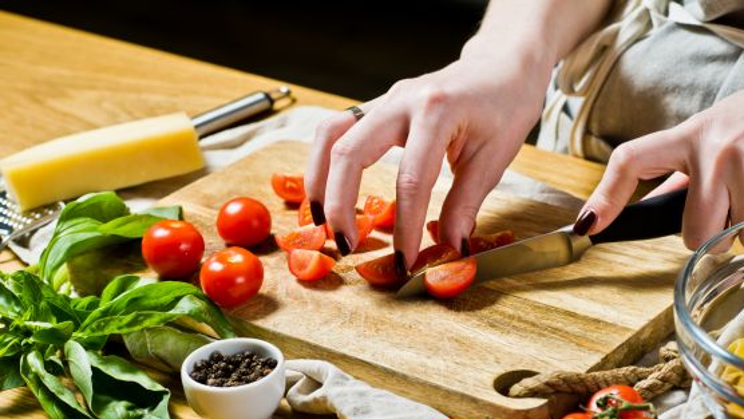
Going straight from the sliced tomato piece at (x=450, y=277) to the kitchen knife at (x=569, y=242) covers 8 cm.
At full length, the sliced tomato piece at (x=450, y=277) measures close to 3 cm.
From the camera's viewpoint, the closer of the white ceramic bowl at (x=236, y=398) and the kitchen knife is the white ceramic bowl.
